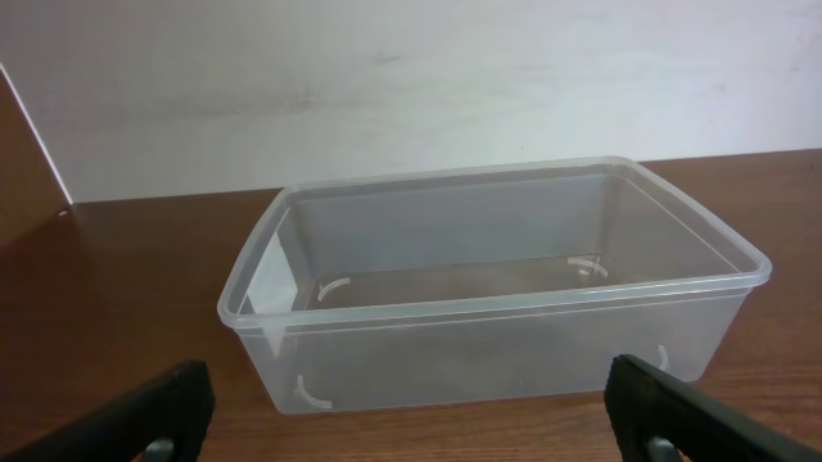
Q: How far into the scene is the container, counting from the camera?
A: 393 millimeters.
Q: Figure out the length of the container.
A: 312 millimeters.
